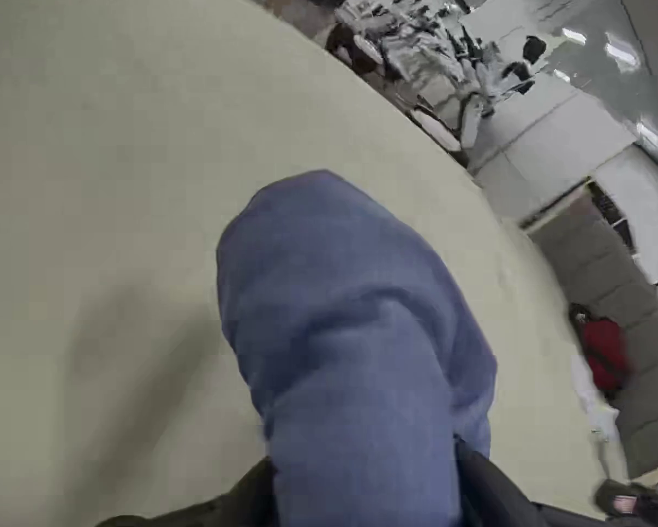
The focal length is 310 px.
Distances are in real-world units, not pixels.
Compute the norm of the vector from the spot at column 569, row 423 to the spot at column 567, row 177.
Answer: Just about 277.8 centimeters.
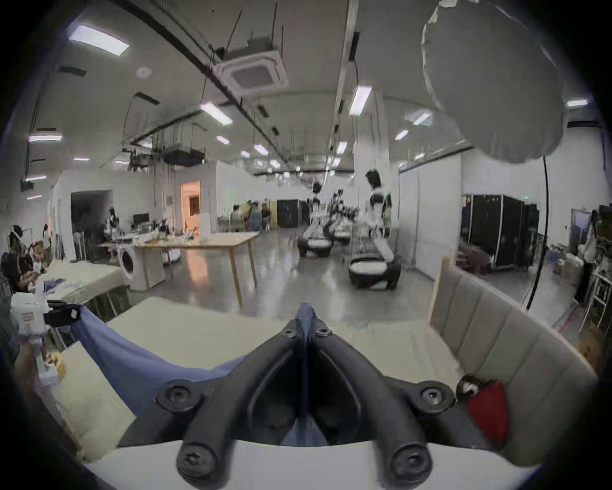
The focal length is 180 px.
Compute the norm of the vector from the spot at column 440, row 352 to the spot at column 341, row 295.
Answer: Just about 166.8 centimeters.
